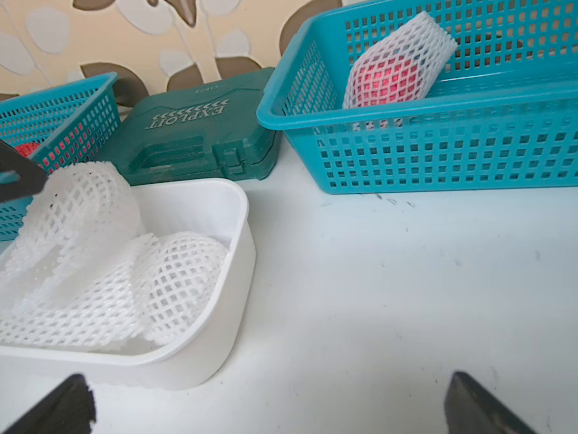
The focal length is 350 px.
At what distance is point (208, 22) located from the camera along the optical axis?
494 millimetres

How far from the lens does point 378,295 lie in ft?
0.918

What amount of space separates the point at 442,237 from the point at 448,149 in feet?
0.219

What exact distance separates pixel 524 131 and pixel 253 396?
0.839 ft

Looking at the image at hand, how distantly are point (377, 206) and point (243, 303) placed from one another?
152mm

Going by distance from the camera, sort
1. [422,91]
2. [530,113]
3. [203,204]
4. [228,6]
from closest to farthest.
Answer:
1. [530,113]
2. [203,204]
3. [422,91]
4. [228,6]

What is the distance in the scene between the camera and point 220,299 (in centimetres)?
24.4

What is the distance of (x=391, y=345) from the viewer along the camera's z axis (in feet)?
0.827

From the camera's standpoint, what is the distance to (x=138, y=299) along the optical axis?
25.5 centimetres

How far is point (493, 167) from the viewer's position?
29.5cm

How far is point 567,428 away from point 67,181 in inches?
14.63

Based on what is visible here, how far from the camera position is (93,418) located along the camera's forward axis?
99 millimetres

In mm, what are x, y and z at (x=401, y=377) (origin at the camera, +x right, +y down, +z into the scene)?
(70, 93, 237)

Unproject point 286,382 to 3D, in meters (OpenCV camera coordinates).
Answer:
(-0.003, 0.105, 0.250)

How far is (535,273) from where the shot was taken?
0.866 feet

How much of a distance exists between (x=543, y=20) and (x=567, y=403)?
0.377 m

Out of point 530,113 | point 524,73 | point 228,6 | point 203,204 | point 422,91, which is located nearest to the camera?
point 530,113

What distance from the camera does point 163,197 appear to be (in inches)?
13.81

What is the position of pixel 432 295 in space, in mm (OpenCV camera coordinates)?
(103, 52, 270)

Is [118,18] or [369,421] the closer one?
[369,421]

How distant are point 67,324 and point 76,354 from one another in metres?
0.042

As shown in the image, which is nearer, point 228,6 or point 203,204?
point 203,204

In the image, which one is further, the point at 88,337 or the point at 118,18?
the point at 118,18
